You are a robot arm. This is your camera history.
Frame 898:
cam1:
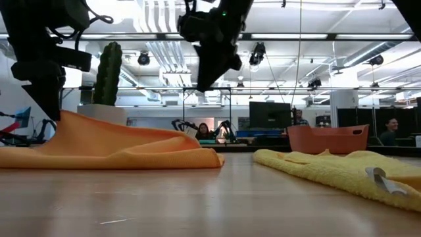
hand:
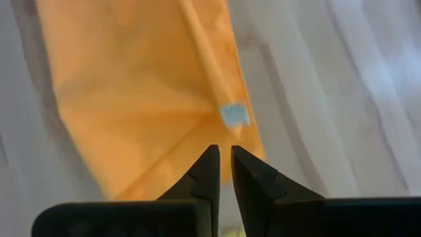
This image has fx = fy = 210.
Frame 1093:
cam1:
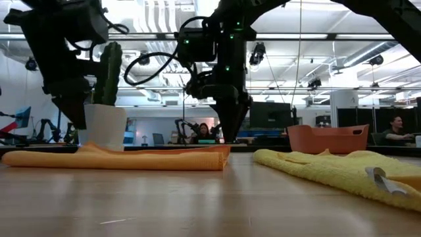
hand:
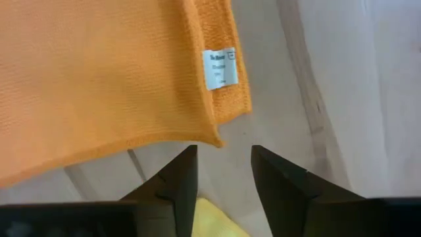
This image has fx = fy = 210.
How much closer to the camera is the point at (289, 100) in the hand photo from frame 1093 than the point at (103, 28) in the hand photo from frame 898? 9.0 cm
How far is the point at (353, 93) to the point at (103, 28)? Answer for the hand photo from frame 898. 29.6 cm
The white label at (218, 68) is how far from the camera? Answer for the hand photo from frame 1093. 12.5 cm
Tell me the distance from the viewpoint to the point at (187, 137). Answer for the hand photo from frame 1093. 13.8 cm
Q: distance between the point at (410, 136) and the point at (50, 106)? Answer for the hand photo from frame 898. 41.0 cm
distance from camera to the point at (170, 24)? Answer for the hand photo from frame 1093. 11.9 cm
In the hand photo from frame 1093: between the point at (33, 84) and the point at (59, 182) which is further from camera The point at (59, 182)
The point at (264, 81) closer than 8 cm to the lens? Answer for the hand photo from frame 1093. No
